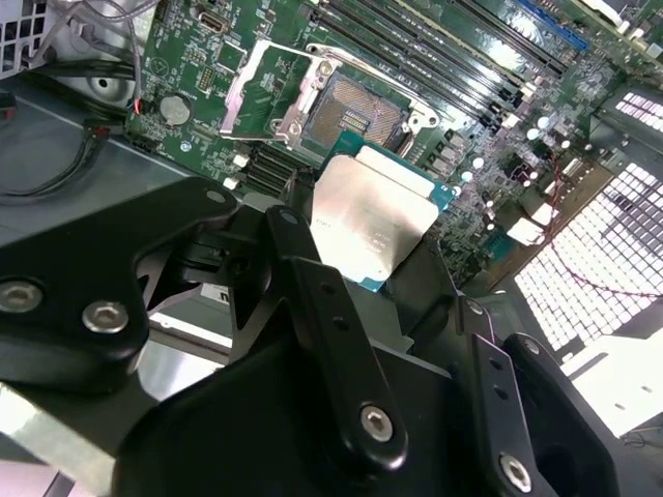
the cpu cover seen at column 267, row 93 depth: 11.0 inches
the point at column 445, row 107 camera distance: 11.0 inches
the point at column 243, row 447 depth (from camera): 2.3 inches
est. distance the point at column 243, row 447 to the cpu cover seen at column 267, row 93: 10.2 inches
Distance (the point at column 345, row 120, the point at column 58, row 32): 7.9 inches
